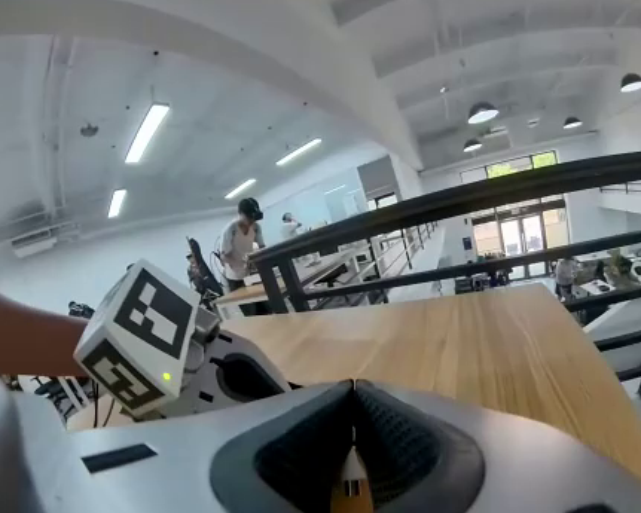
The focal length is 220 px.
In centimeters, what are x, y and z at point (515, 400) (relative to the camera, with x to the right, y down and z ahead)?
(21.8, 16.5, 16.7)

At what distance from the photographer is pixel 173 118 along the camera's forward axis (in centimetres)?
308.1

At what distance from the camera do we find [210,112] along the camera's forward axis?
334.7 centimetres

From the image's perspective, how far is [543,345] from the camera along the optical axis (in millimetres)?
215

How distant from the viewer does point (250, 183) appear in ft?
19.079

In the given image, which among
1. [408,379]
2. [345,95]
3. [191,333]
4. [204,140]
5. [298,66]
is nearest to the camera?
[191,333]

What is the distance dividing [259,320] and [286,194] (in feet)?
17.952

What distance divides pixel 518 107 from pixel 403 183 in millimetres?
3452

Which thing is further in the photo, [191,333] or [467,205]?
[467,205]

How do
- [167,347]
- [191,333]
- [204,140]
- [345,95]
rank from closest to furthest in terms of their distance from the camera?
[167,347] < [191,333] < [345,95] < [204,140]

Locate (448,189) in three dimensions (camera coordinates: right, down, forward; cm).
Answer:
(33.6, -18.5, 52.8)

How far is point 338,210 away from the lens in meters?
5.263

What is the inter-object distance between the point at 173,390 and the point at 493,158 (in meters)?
6.559

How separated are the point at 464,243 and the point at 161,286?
622.1cm

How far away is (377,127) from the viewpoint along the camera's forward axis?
2.701 m

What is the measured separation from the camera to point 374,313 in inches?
22.26

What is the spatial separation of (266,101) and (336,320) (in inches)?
170.57

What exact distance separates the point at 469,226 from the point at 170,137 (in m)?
6.788

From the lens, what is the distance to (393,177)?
14.771 feet

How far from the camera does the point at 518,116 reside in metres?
3.583

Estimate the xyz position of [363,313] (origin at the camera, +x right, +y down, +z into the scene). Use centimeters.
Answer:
(11.6, 15.5, 59.1)

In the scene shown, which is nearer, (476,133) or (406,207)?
(406,207)

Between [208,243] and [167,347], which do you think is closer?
[167,347]
